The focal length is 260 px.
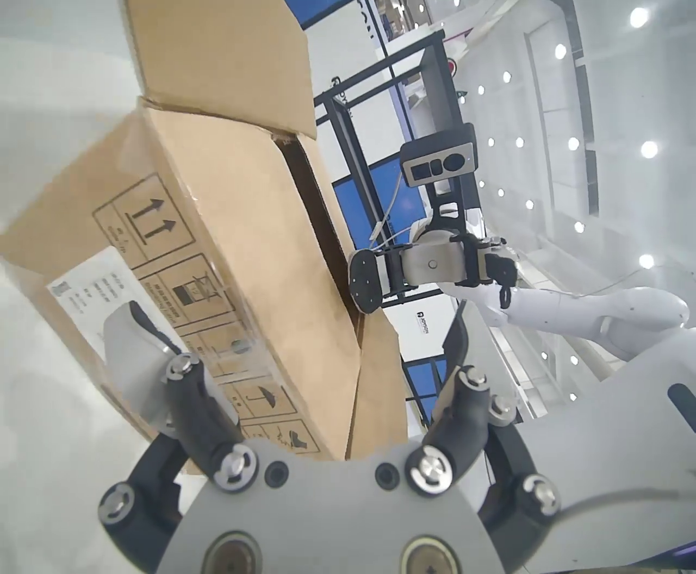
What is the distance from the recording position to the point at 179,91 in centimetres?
10.3

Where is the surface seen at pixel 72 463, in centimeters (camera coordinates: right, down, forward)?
(-16.6, 11.0, 14.9)

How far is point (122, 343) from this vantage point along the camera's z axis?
0.077 m

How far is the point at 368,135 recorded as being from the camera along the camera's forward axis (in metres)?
2.618

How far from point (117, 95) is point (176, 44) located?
254 mm

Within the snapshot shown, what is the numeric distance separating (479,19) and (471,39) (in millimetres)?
331

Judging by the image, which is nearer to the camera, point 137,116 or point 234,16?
point 137,116

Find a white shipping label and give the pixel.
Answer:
[92, 293]

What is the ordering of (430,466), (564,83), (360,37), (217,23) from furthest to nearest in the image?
(564,83) > (360,37) > (217,23) > (430,466)

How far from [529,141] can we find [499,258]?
6.490 m

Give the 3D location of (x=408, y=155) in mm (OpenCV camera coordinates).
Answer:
(71, -127, 240)

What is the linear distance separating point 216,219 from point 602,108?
5.706m

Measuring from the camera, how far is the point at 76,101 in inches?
8.41

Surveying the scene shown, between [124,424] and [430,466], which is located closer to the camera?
[430,466]

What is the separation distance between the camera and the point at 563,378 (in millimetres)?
4901

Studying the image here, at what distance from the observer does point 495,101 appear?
16.629 ft

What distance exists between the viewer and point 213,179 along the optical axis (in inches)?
4.58

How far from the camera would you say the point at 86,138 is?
0.706 feet
